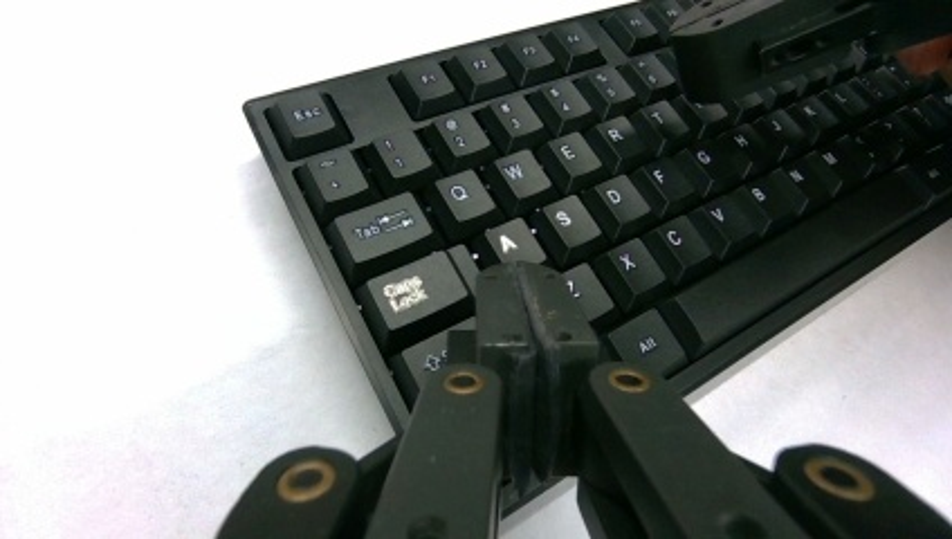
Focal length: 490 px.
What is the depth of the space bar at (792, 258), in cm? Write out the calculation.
Real span ≈ 1.6 cm
Opposite edges: (779, 237), (809, 285)
Apparent span = √((809 − 779)² + (285 − 237)²) = 57 px
Distance = focal length × real span ÷ apparent span = 490 × 1.6 ÷ 57 = 13.8 cm
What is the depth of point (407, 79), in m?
0.147
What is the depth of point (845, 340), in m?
0.159
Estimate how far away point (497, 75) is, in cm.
15.3
